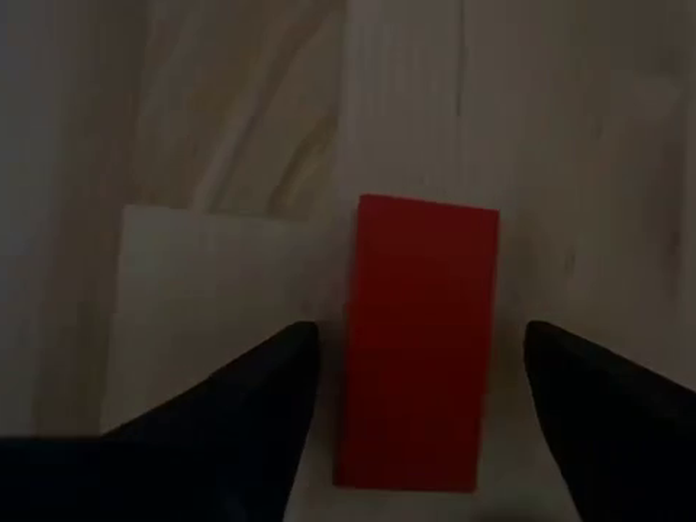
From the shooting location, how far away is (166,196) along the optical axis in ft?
0.33

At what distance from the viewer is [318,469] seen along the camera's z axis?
0.326 feet

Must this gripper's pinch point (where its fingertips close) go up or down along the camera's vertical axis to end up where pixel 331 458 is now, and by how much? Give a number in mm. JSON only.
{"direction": "down", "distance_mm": 22}

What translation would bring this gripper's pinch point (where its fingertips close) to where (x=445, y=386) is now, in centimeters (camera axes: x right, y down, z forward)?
(0.0, 0.3, -2.3)

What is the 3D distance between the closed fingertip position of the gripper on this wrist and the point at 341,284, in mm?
25

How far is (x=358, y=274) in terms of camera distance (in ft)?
0.28

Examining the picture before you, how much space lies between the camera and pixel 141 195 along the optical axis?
0.10 metres

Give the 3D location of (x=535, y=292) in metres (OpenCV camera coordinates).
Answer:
(0.043, 0.007, 0.103)

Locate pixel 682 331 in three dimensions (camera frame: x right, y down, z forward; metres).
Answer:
(0.079, 0.017, 0.104)

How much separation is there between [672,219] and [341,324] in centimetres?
8.2

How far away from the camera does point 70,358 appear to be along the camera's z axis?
0.10 m

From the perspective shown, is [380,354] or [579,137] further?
[579,137]

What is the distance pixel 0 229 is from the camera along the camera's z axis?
99 mm

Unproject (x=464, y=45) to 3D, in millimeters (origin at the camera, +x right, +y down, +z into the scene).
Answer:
(27, -49, 106)

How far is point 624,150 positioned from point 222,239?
0.309ft

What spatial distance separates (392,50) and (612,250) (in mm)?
68

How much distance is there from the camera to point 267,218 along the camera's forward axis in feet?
0.33

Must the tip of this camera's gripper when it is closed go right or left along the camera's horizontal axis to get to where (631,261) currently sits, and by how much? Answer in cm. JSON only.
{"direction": "right", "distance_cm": 4.8}

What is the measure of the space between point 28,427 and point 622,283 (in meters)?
0.13

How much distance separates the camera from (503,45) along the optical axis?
106 millimetres

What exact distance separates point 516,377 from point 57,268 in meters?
0.10

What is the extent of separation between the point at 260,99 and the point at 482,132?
0.163 feet

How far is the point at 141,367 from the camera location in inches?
3.90
